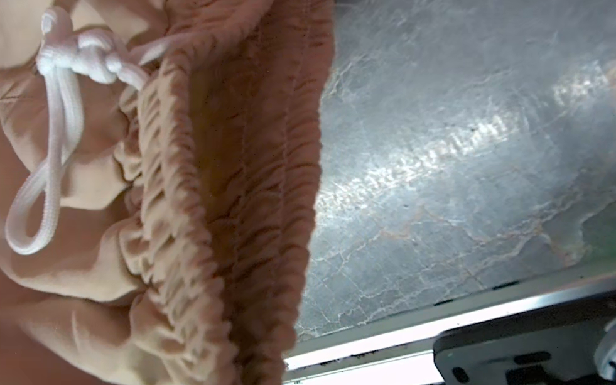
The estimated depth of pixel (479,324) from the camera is 246 mm.
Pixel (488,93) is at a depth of 190 mm.
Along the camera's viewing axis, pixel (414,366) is 267 mm out.
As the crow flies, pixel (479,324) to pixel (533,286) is 35 mm.
